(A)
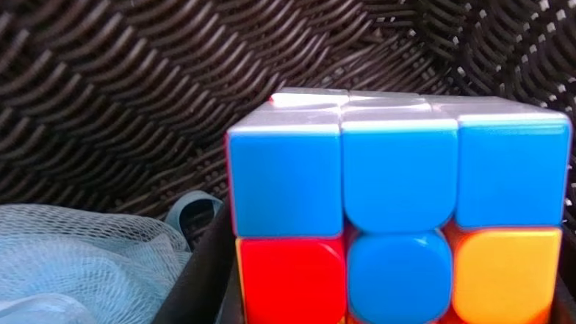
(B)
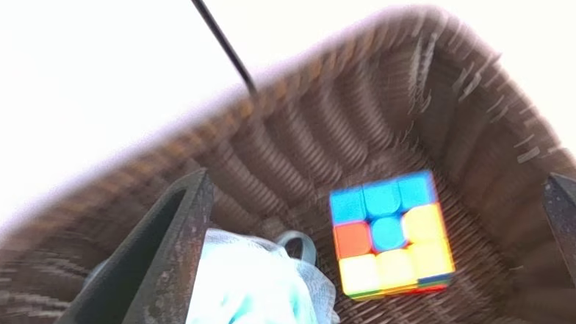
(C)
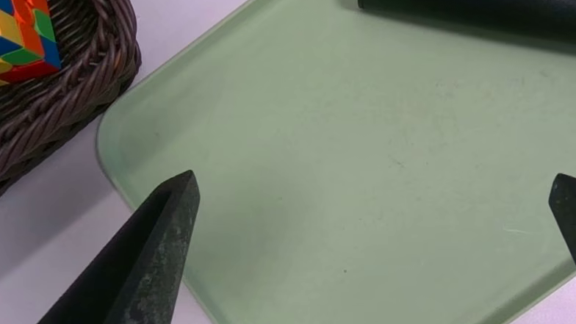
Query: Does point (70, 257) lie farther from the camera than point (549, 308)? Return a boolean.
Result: True
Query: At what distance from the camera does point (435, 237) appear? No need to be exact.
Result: 12 in
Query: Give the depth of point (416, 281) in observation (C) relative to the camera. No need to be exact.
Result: 12 in
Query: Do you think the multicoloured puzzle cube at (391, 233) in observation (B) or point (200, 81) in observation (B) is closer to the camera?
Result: The multicoloured puzzle cube at (391, 233) in observation (B)
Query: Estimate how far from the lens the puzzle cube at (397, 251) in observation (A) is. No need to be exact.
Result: 3 in
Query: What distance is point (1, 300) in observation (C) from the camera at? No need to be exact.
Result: 14 in
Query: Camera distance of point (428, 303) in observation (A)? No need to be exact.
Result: 3 in
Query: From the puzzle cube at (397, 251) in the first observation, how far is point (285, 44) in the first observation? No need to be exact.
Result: 5 in
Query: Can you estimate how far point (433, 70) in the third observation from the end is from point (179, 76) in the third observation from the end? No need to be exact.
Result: 4 in
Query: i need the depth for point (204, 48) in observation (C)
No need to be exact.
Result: 13 in
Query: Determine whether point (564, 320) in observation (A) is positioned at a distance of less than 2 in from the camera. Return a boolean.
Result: False
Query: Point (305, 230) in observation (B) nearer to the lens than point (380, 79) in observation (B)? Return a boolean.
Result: False
